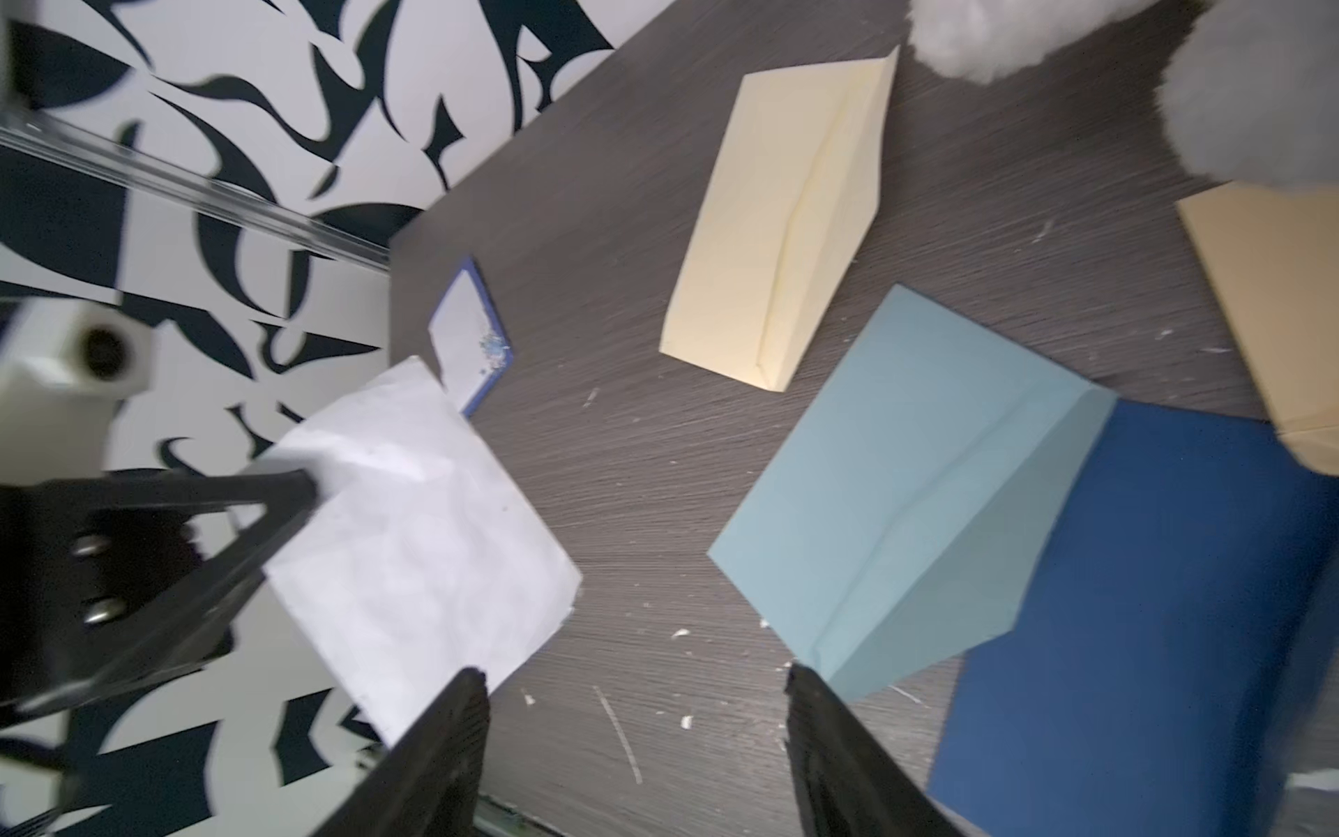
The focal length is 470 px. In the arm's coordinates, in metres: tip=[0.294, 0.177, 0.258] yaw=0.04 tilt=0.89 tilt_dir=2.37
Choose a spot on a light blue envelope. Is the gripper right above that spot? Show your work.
Light blue envelope: pixel (881, 542)
Spot straight below the gripper: (910, 563)
Gap right in the picture ≈ -0.016 m
Gap up in the picture ≈ 0.011 m
Picture right, in the arm's axes = (cos(yaw), sin(yaw)) = (cos(0.04), sin(0.04)) = (0.999, 0.040)
Picture up, in the arm's axes = (-sin(yaw), cos(yaw)) = (-0.040, 0.999)
Move = gap right × picture right + gap up × picture up = -0.016 × (0.999, 0.040) + 0.011 × (-0.040, 0.999) = (-0.016, 0.010) m
Target = tip + move = (0.294, 0.177) + (-0.016, 0.010) = (0.278, 0.187) m
Length of the move = √((-0.016)² + 0.010²) = 0.019 m
Lined up (within 0.02 m)? 0.019 < 0.02, so yes
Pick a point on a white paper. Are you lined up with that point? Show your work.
White paper: pixel (425, 579)
Spot straight below the gripper: (910, 563)
Gap right in the picture ≈ -0.121 m
Gap up in the picture ≈ 0.006 m (measured parallel to the ground, though from here the point appears below the landing spot)
Picture right, in the arm's axes = (cos(yaw), sin(yaw)) = (cos(0.04), sin(0.04)) = (0.999, 0.040)
Picture up, in the arm's axes = (-sin(yaw), cos(yaw)) = (-0.040, 0.999)
Move = gap right × picture right + gap up × picture up = -0.121 × (0.999, 0.040) + 0.006 × (-0.040, 0.999) = (-0.121, 0.001) m
Target = tip + move = (0.294, 0.177) + (-0.121, 0.001) = (0.173, 0.178) m
Length of the move = √((-0.121)² + 0.001²) = 0.121 m
Lined up (within 0.02 m)? 0.121 ≥ 0.02, so no
